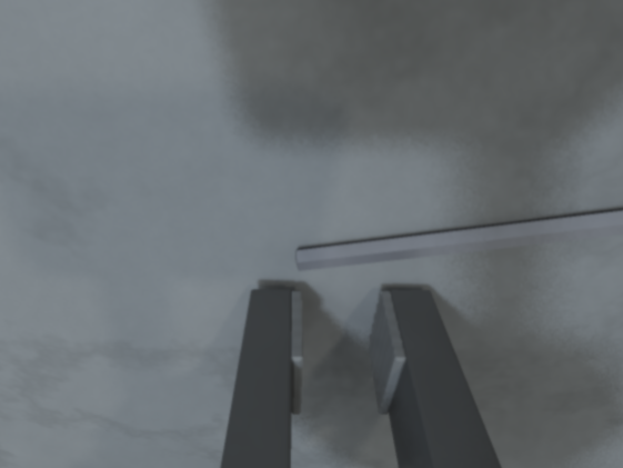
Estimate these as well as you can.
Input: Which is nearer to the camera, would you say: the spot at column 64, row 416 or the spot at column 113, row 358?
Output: The spot at column 113, row 358.
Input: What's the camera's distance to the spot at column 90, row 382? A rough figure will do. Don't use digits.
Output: Twelve centimetres.
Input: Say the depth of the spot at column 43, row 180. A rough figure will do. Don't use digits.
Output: Seven centimetres.
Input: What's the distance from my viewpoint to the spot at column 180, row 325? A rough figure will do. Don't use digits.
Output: Ten centimetres.
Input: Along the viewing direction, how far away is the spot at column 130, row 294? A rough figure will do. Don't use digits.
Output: Nine centimetres.
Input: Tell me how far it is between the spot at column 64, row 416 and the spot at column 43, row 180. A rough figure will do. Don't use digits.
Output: Eleven centimetres.
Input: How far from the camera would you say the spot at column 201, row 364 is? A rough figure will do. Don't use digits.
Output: Eleven centimetres.
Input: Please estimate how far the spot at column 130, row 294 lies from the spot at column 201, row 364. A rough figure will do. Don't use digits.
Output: Three centimetres.
